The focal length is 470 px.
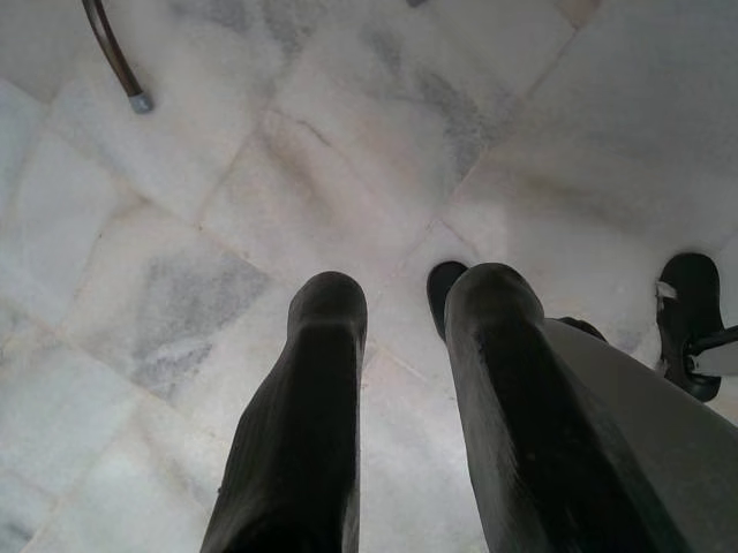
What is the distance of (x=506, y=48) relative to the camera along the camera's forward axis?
59.6 centimetres

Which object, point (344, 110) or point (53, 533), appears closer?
point (344, 110)

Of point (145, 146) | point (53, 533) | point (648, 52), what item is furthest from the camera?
point (53, 533)

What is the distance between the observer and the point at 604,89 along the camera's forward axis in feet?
1.93

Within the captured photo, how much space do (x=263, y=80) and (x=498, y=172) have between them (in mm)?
333

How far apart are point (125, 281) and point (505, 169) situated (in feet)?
1.78

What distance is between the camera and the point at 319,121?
0.62 metres

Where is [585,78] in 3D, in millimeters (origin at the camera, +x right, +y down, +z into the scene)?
(269, -250, 589)

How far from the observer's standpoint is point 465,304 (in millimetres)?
89

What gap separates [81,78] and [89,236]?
21.8cm

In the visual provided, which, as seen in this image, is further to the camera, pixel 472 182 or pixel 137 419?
pixel 137 419

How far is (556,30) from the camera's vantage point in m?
0.59

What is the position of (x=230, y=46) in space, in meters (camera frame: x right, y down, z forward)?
(-0.190, -0.306, 0.621)

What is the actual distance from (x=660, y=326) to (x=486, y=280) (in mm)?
612

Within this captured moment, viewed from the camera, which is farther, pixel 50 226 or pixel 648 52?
pixel 50 226

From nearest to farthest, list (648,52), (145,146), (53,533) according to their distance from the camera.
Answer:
(648,52), (145,146), (53,533)

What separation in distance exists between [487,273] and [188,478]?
2.340 ft

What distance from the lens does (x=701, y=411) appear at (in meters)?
0.13

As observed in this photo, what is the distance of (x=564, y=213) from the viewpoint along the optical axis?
59.9 centimetres

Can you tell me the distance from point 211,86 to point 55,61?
0.745ft

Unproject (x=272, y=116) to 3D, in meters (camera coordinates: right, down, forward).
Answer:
(-0.133, -0.212, 0.623)

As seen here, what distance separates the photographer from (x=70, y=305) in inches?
26.42

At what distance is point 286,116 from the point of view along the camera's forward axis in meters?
0.62
